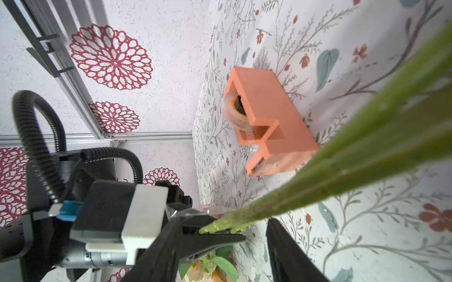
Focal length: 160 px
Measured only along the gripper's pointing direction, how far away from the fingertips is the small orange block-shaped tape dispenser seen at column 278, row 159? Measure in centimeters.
About 5.3 centimeters

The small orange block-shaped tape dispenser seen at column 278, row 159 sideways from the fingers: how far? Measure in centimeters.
Right by 4.6 centimeters

